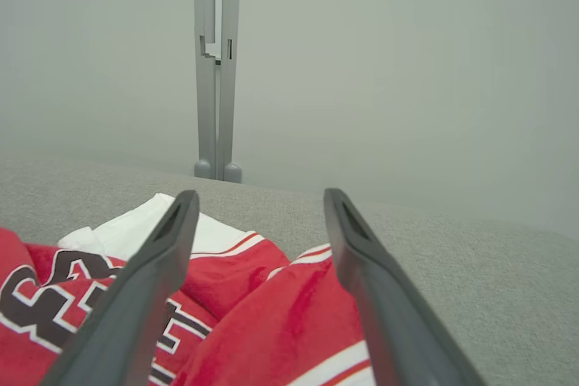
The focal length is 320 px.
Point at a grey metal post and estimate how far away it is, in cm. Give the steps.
Location: (216, 71)
Endpoints: (195, 63), (236, 63)
Apparent size = 236 − 195 = 41 px
Actual size ≈ 8.1 cm
Distance from the camera = focal length × actual size ÷ apparent size = 320 × 8.1 ÷ 41 = 63.2 cm
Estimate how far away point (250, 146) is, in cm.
69.4
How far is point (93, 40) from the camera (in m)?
0.637
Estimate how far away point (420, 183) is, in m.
0.660
